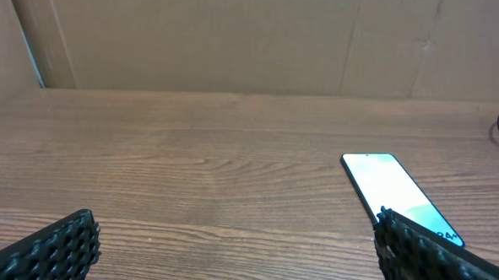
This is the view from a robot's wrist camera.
(1) Give the lateral move that would center the gripper on the phone.
Solution: right: 195 mm
(2) How far forward must the end effector still travel before its fingertips come level with the phone?
Solution: 199 mm
